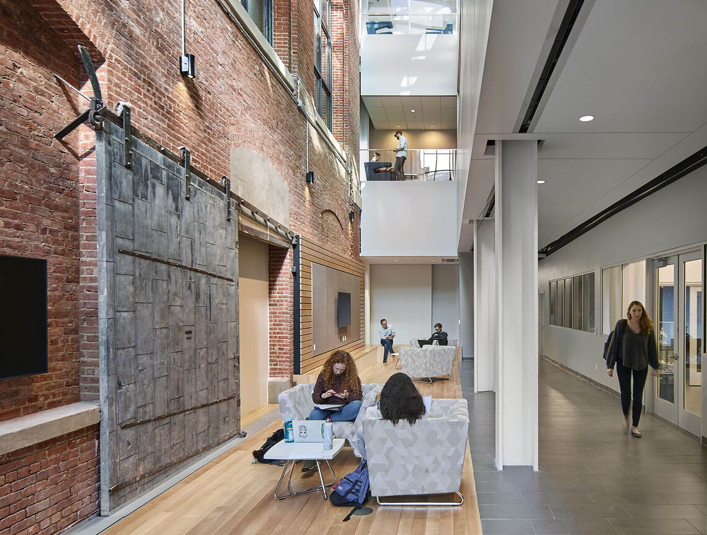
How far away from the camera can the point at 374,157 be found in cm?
1767

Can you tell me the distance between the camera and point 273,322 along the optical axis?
9125mm

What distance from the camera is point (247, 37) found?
710 centimetres

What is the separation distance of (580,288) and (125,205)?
34.3 feet

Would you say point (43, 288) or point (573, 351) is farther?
point (573, 351)

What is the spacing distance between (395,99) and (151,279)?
50.9ft

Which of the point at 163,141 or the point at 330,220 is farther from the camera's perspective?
the point at 330,220

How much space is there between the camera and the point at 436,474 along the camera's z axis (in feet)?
13.5

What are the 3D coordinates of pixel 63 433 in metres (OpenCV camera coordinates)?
(-1.91, 1.09, 3.51)

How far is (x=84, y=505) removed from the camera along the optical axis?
3.80 meters

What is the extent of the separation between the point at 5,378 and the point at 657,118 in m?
5.15

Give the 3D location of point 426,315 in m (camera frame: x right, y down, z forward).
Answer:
(2.78, 1.82, 20.25)

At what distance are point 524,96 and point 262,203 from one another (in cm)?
463

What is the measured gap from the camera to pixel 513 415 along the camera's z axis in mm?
5223

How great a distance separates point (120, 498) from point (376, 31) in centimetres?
1729

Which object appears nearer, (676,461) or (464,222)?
(676,461)

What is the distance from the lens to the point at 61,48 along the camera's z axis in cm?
386

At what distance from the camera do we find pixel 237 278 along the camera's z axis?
21.6 ft

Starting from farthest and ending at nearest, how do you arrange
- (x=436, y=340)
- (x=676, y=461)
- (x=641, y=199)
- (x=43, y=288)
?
(x=436, y=340), (x=641, y=199), (x=676, y=461), (x=43, y=288)

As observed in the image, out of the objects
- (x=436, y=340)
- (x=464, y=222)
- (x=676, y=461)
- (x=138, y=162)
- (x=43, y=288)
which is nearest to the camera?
(x=43, y=288)

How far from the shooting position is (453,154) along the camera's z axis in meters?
16.8

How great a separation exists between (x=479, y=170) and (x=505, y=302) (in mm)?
1939

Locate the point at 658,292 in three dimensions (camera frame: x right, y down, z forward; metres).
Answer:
(4.31, 0.36, 7.50)
